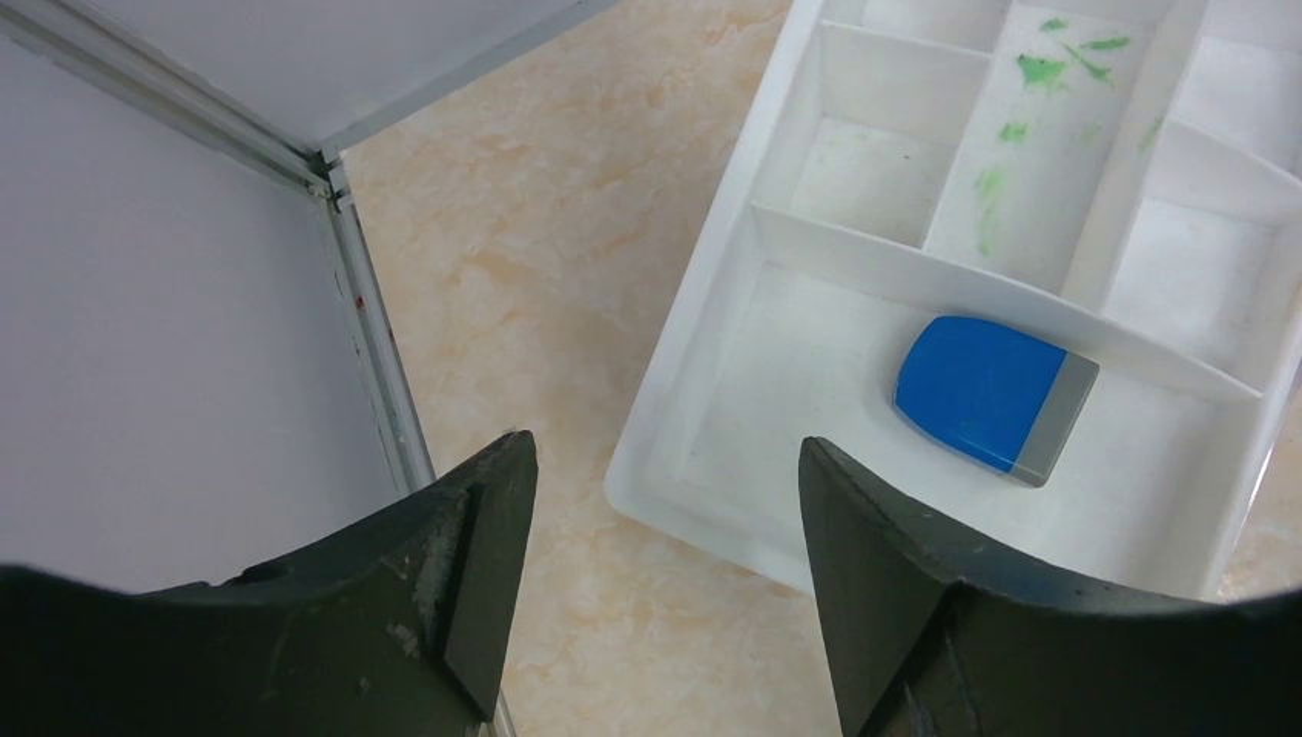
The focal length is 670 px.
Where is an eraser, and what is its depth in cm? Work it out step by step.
Location: (992, 387)
Edge pixels: (961, 452), (1017, 332)
Apparent size = √((1017 - 961)² + (452 - 332)²) = 132 px
Physical size ≈ 4.1 cm
Distance = focal length × physical size / apparent size = 670 × 4.1 / 132 = 20.8 cm
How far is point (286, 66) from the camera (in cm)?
50.3
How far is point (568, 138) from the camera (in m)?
0.51
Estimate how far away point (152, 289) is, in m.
0.40
